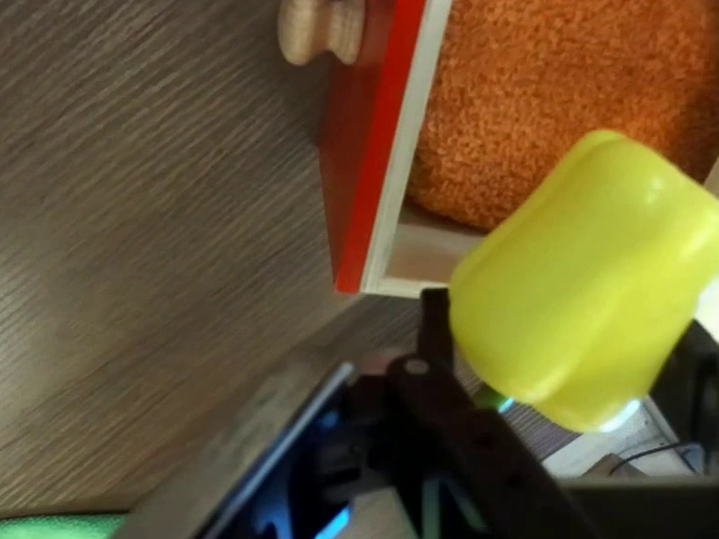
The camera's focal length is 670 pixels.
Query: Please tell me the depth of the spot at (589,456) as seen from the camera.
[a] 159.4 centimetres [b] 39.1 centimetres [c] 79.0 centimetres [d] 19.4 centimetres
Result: b
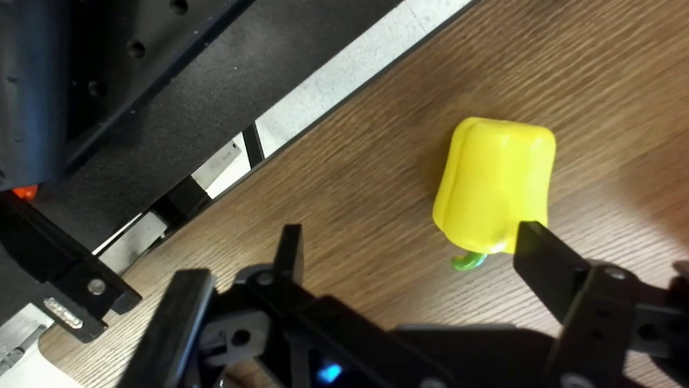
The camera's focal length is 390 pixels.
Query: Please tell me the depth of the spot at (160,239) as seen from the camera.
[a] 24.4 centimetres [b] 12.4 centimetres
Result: a
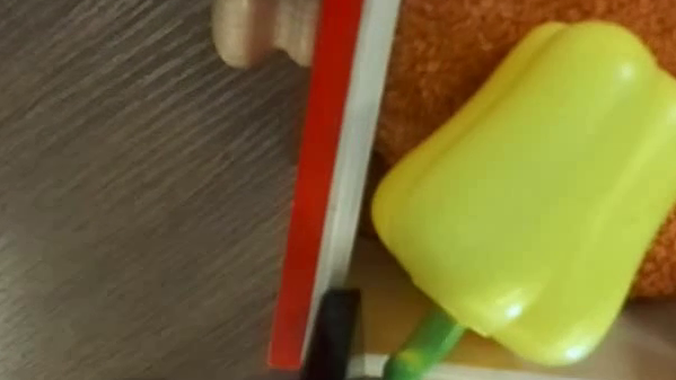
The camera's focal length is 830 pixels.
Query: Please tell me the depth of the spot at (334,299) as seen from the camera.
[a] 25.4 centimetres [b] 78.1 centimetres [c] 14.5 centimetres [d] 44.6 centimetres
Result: c
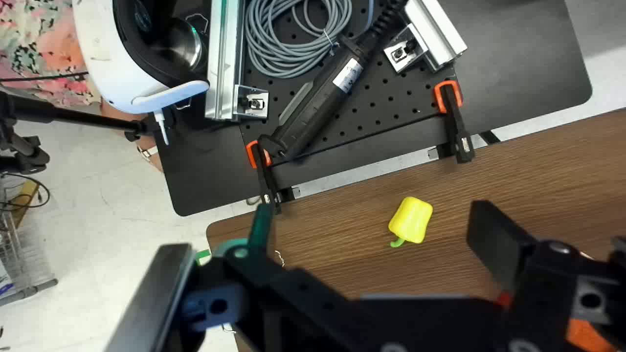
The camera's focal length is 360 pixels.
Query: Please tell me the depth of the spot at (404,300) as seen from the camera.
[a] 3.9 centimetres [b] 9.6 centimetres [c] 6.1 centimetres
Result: b
